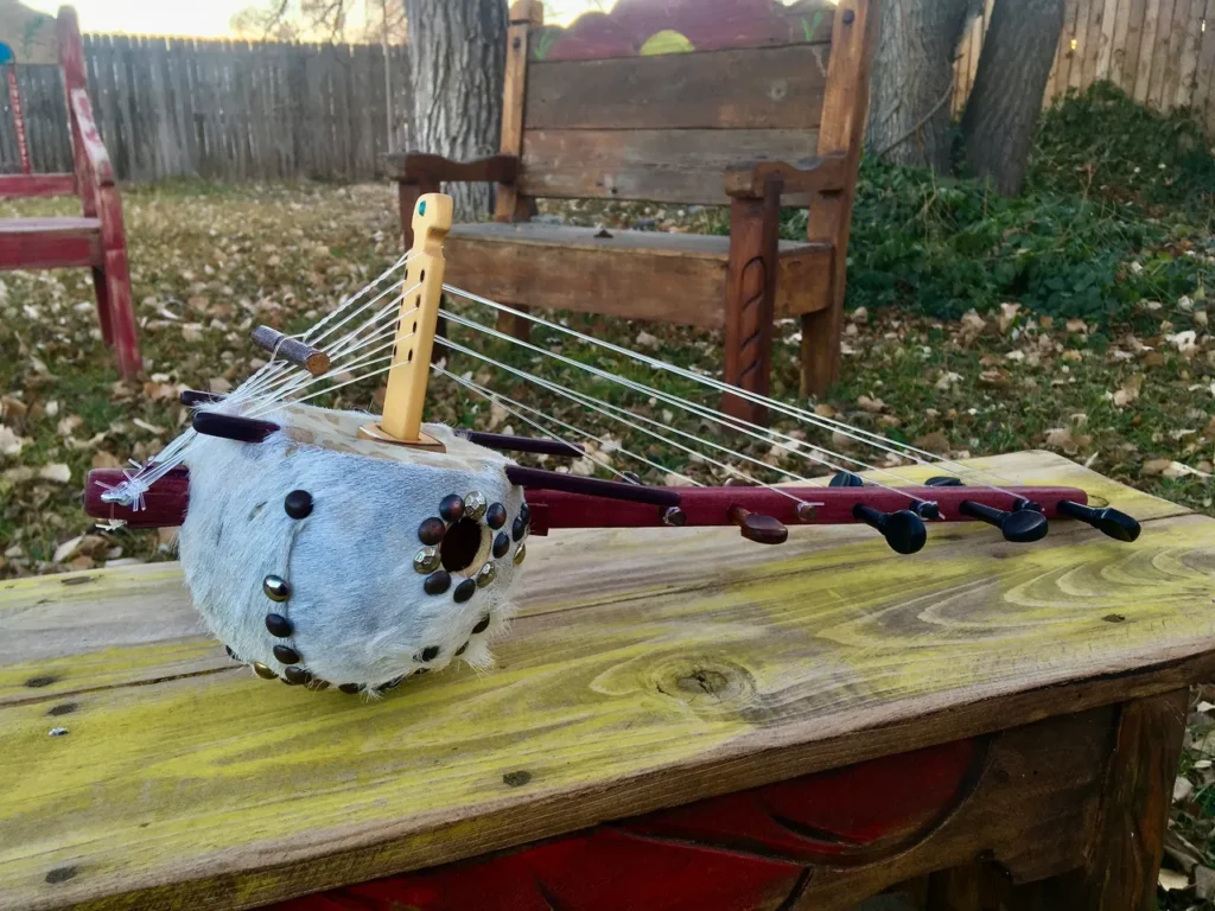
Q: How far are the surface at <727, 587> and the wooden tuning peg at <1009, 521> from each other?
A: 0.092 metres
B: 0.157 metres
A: B: 0.157 metres
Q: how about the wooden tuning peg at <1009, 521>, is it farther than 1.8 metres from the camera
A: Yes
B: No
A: B: No
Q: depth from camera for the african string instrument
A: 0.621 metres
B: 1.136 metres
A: A: 0.621 metres
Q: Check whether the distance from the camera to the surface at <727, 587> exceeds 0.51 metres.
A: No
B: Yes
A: B: Yes
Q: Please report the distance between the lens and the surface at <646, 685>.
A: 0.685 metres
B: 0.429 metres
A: A: 0.685 metres
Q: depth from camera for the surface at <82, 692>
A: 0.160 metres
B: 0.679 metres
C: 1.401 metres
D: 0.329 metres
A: B: 0.679 metres
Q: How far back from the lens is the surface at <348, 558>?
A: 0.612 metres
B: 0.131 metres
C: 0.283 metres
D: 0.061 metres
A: A: 0.612 metres
